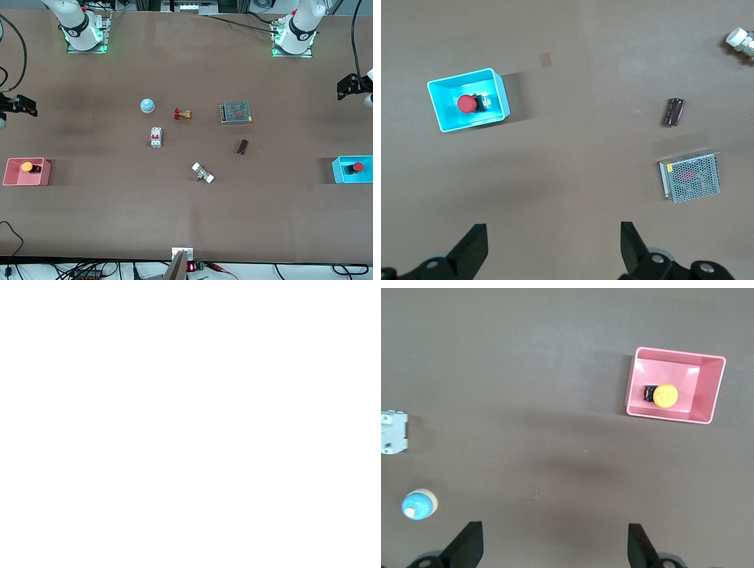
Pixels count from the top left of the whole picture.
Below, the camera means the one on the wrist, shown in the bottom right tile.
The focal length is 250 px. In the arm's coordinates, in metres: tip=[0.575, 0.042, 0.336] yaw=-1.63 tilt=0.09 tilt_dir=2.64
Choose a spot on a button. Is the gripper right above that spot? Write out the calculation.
Button: at (665, 395)
Where the gripper would land: (573, 436)
Error right in the picture ~ 0.151 m
Error up in the picture ~ 0.079 m
Picture right, in the arm's axes = (cos(yaw), sin(yaw)) = (cos(-1.63), sin(-1.63)) = (-0.059, -0.998)
Picture up, in the arm's axes = (-sin(yaw), cos(yaw)) = (0.998, -0.059)
Move = error right * picture right + error up * picture up = 0.151 * (-0.059, -0.998) + 0.079 * (0.998, -0.059) = (0.070, -0.155) m
New position = tip + move = (0.575, 0.042) + (0.070, -0.155) = (0.645, -0.113) m
Distance to move = sqrt(0.070**2 + (-0.155)**2) = 0.170 m
Lined up (within 0.02 m)? 0.170 >= 0.02, so no
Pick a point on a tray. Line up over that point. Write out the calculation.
Tray: at (668, 416)
Where the gripper would land: (573, 436)
Error right in the picture ~ 0.169 m
Error up in the picture ~ 0.043 m
Picture right, in the arm's axes = (cos(yaw), sin(yaw)) = (cos(-1.63), sin(-1.63)) = (-0.059, -0.998)
Picture up, in the arm's axes = (-sin(yaw), cos(yaw)) = (0.998, -0.059)
Move = error right * picture right + error up * picture up = 0.169 * (-0.059, -0.998) + 0.043 * (0.998, -0.059) = (0.033, -0.171) m
New position = tip + move = (0.575, 0.042) + (0.033, -0.171) = (0.608, -0.129) m
Distance to move = sqrt(0.033**2 + (-0.171)**2) = 0.174 m
Lined up before moving (within 0.02 m)? 0.174 >= 0.02, so no
